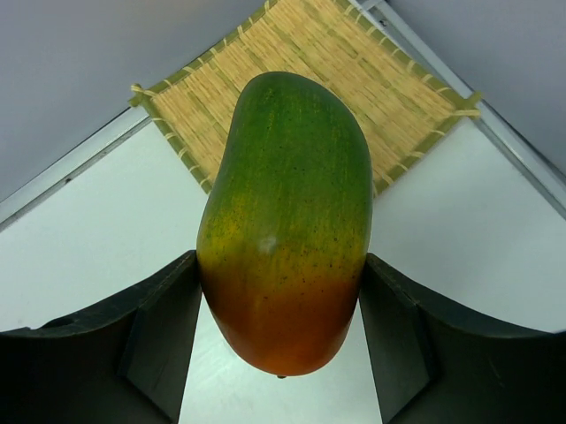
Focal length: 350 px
Query: Estimate the camera's range to the spot at pixel <312, 155>. Give it in inches. Leave out the unit.
Result: 4.5
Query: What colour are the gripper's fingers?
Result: The gripper's fingers are black.
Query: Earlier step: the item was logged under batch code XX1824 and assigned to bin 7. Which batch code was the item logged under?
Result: XX1824
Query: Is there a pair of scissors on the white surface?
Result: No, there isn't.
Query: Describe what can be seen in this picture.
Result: A gripper with two dark fingers holds a large smooth fruit above a white surface, with a woven mat lying behind it.
Query: How far back from the lens is the orange-green mango @ <287, 221>? Give it in inches. Leave out the unit.
Result: 4.2
